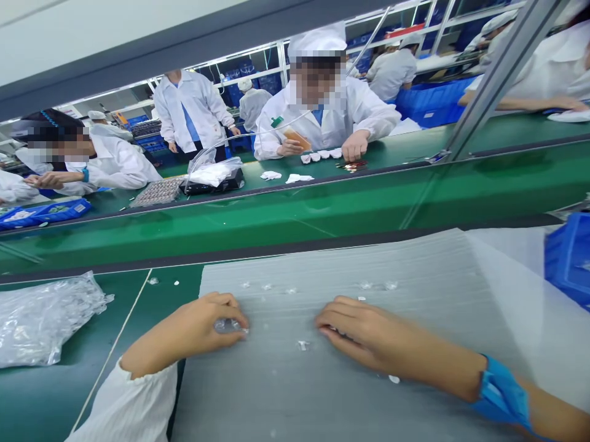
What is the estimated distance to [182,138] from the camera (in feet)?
4.665

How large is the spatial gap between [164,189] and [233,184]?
0.350 metres

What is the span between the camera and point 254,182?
2.539ft

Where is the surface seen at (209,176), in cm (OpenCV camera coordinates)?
(-32.4, -22.7, 68.2)

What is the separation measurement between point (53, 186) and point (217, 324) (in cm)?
102.4

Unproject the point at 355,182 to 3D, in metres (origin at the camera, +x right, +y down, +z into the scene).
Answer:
(0.253, -0.225, 0.929)

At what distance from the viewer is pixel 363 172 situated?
2.414 ft

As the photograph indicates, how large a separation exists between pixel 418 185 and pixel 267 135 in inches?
27.63

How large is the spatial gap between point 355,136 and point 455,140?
27.1 cm

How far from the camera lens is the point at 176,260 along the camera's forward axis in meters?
0.435

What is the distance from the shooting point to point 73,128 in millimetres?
671

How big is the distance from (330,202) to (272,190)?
0.597 metres

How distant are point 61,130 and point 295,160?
3.344 feet

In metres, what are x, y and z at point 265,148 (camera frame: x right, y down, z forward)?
(-0.141, -0.456, 0.894)

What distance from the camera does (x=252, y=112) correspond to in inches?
96.23

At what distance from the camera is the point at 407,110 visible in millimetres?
2581

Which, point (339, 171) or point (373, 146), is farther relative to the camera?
point (373, 146)

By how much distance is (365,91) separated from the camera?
33.79 inches

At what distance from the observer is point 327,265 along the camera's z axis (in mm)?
401
